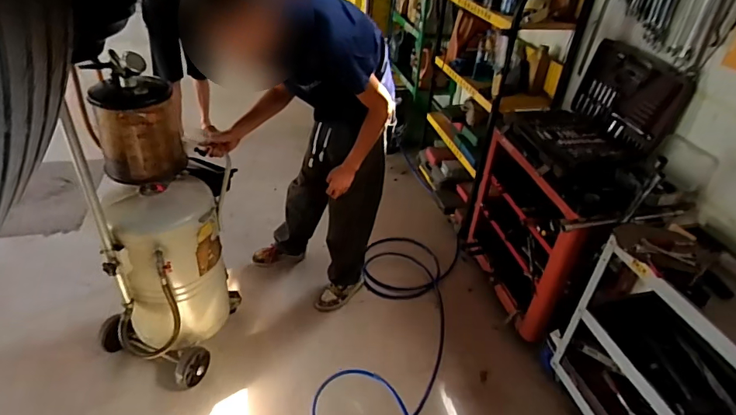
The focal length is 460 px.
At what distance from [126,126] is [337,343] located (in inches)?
44.09

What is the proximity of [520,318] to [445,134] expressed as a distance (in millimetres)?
1061

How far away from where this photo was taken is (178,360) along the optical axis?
5.230 feet

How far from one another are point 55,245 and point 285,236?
45.29 inches

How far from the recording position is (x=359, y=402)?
4.917 ft

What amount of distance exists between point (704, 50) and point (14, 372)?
2.44 m

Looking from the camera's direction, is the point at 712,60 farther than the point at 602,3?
No

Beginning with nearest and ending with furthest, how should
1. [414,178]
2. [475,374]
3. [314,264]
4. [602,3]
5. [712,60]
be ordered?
[712,60], [602,3], [475,374], [314,264], [414,178]

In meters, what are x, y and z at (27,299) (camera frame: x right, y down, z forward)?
(-1.622, 0.438, 2.183)

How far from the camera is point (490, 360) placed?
1802mm

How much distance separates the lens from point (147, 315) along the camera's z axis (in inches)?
61.64

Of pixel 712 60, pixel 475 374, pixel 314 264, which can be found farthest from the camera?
pixel 314 264

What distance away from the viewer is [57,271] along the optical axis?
2247mm

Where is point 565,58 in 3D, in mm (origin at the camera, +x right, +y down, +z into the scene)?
(800, -602, 1854)

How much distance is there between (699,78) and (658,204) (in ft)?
1.23

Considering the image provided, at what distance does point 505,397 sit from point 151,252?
135.3 cm

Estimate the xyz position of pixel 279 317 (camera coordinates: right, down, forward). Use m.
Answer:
(-0.374, 0.466, 1.942)

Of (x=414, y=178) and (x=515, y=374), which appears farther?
(x=414, y=178)

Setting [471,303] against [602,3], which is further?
[471,303]

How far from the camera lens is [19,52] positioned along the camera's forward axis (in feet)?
0.89

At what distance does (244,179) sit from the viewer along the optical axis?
2763mm

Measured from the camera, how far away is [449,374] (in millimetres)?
1931

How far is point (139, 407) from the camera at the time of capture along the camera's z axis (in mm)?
1577
